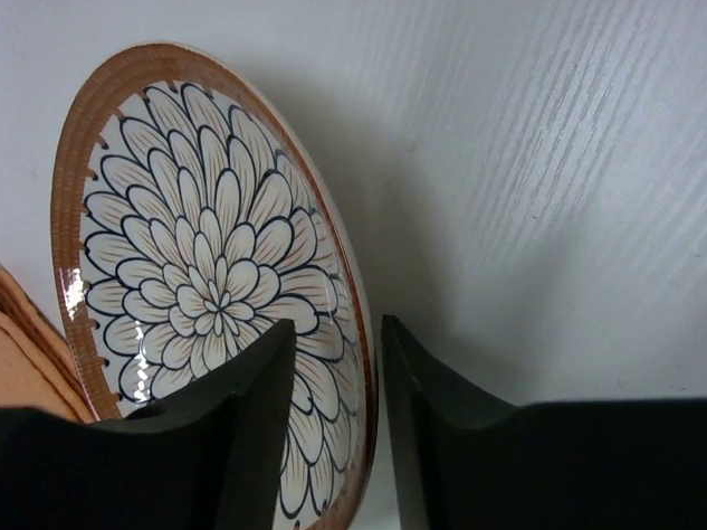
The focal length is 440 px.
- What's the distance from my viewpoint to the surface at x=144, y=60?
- It's 6.0 inches away.
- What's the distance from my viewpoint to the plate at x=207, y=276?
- It's 7.8 inches away.
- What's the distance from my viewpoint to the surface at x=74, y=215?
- It's 8.5 inches away.
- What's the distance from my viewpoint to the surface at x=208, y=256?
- It's 7.7 inches away.
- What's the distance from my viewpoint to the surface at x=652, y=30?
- It's 3.8 inches away.
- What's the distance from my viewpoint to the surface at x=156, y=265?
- It's 8.6 inches away.
